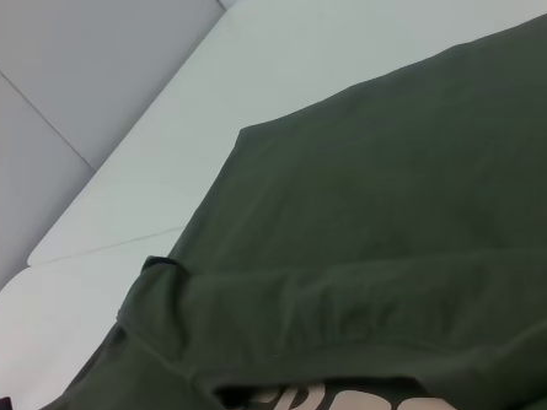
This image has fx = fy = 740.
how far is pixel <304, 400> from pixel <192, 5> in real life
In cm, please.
94.1 cm.

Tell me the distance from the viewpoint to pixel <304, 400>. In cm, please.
40.2 cm.

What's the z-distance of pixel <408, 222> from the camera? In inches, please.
18.1 in.

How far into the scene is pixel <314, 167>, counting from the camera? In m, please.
0.601 m.

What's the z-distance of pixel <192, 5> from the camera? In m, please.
1.223 m.

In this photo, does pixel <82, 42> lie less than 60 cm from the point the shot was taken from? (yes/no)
No.

